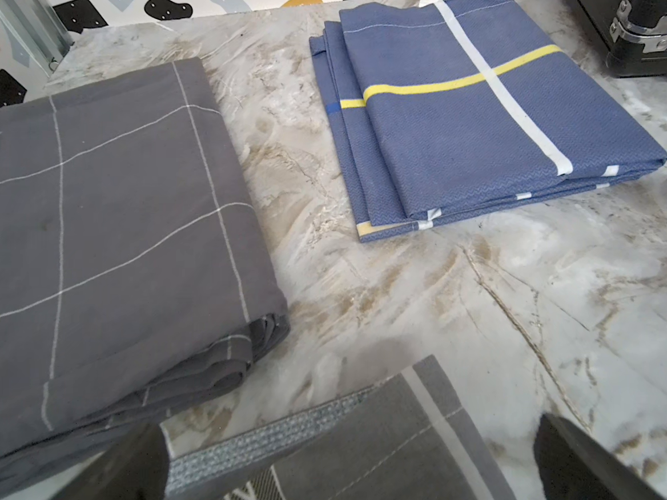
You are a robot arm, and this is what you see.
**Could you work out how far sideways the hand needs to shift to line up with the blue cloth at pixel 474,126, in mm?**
74 millimeters right

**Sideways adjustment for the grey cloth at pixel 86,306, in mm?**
124 millimeters left

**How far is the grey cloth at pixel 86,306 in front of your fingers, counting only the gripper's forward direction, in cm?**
about 7.8 centimeters

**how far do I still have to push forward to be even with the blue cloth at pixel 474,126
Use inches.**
about 6.7 inches

